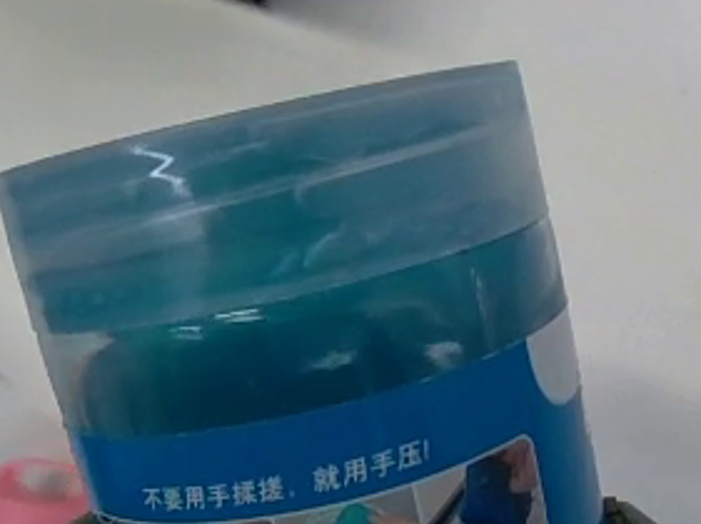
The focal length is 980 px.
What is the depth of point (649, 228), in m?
0.320
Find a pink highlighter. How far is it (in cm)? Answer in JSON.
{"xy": [28, 497], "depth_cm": 31.3}
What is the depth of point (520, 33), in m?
0.335
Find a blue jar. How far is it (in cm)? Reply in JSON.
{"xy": [300, 318], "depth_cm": 9.9}
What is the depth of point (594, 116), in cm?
32.7
